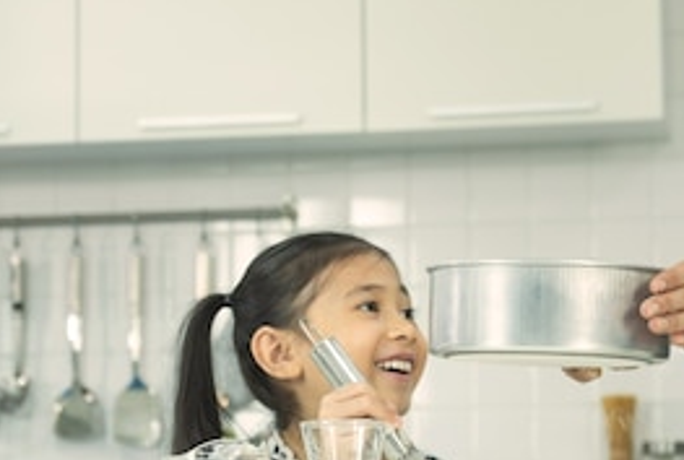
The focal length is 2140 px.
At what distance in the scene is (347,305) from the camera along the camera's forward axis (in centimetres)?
260

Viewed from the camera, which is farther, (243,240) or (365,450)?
(243,240)

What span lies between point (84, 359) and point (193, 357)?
1.59 m

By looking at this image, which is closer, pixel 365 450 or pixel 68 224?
pixel 365 450

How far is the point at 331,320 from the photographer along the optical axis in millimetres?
2581

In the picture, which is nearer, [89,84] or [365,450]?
[365,450]

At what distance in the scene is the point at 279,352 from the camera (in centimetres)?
262

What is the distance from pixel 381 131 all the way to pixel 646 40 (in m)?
0.48

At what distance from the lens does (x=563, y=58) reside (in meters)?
3.67

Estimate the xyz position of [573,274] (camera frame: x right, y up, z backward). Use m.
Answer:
(0.17, -0.03, -1.56)

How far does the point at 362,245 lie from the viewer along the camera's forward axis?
266 cm

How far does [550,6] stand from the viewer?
368 cm

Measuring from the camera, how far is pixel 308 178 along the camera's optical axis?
4079 mm

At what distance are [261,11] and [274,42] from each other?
2.4 inches

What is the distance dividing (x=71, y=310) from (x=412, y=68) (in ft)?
2.77

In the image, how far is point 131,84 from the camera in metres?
3.82

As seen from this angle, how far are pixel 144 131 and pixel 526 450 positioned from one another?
91 centimetres

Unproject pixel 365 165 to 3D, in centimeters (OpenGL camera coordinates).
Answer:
(4, 12, -406)

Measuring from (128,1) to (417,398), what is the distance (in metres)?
0.91

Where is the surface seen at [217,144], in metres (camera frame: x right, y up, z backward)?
(-0.23, 0.16, -3.89)

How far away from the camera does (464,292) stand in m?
1.56
